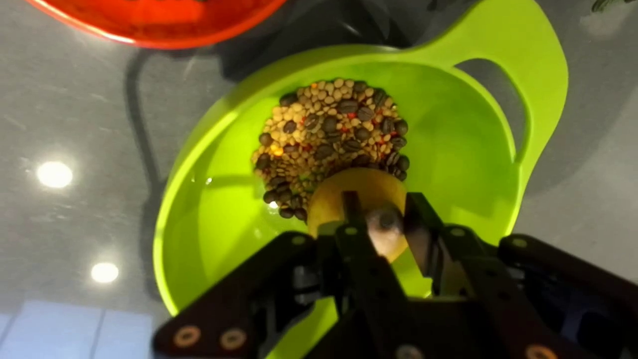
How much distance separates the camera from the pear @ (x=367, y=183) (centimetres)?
~20.1 centimetres
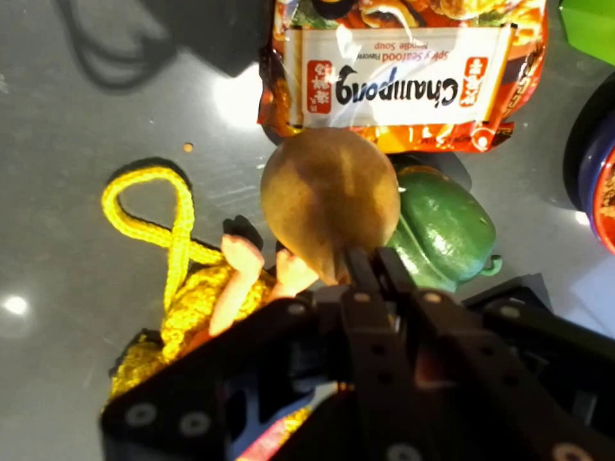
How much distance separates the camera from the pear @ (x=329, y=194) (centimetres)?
~18.1 centimetres
